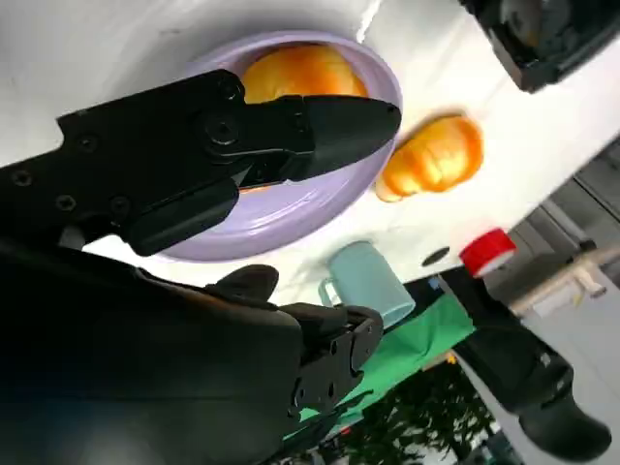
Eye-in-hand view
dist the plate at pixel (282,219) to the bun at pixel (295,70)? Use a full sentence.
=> The straight-line distance between the plate at pixel (282,219) and the bun at pixel (295,70) is 14.9 cm.
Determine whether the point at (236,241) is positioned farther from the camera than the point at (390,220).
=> nope
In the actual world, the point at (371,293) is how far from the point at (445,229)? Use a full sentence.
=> The distance of the point at (371,293) from the point at (445,229) is about 20.2 cm.
